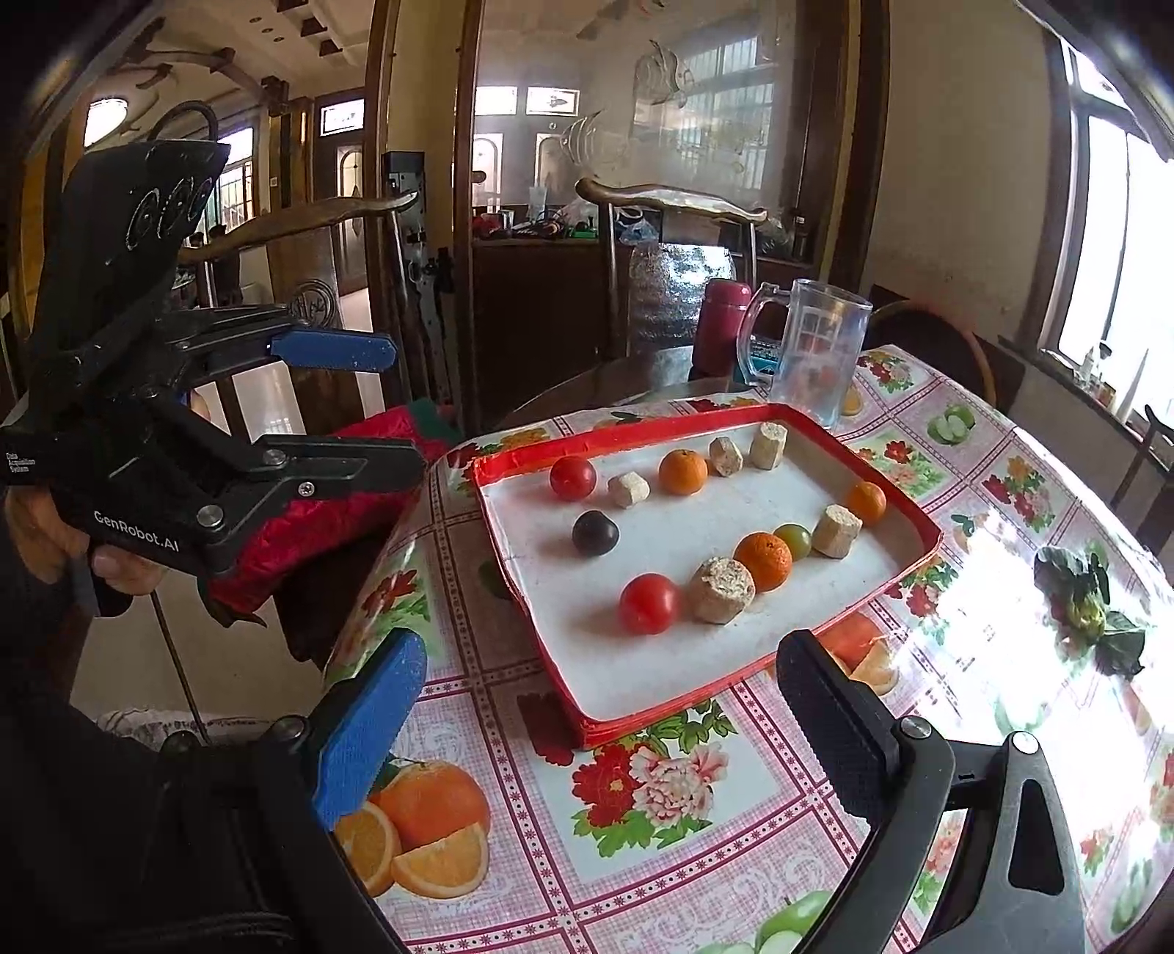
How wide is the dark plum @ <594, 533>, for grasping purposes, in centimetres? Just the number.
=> 2.7
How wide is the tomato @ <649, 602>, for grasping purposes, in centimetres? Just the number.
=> 3.2
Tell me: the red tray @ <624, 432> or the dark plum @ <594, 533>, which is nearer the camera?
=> dark plum
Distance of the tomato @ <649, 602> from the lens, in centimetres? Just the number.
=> 22.0
